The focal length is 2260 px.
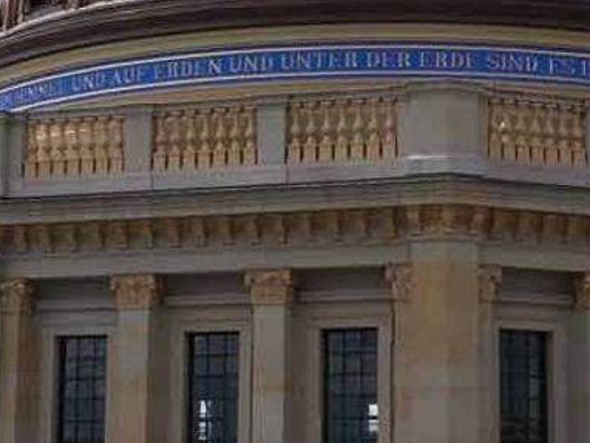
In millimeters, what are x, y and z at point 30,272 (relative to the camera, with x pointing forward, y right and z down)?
(41799, -4892, 939)

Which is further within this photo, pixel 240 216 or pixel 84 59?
pixel 84 59

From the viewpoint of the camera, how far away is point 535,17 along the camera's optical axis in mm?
45119

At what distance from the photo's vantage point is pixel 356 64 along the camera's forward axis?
44.6m

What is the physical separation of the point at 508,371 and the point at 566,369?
42.3 inches

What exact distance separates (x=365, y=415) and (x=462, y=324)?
8.90 feet

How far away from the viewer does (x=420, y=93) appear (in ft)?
130

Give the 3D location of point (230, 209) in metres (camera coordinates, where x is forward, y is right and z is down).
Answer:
(39.91, -1.13, -0.22)

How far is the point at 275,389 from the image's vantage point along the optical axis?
39817 millimetres

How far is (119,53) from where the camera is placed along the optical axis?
4673 cm

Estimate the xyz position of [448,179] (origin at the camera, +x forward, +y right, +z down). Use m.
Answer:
(38.66, 2.63, -0.71)

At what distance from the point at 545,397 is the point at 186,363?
6.53 meters

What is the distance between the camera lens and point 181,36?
46.0 meters

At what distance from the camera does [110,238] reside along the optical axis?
41.2 meters

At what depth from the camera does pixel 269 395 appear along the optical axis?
3979 cm

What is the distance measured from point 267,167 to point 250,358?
343 centimetres

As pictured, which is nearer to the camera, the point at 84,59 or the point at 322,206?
the point at 322,206

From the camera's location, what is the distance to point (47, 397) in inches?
1651

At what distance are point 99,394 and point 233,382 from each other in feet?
8.80

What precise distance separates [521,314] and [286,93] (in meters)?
5.93

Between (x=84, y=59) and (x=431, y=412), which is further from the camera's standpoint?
(x=84, y=59)
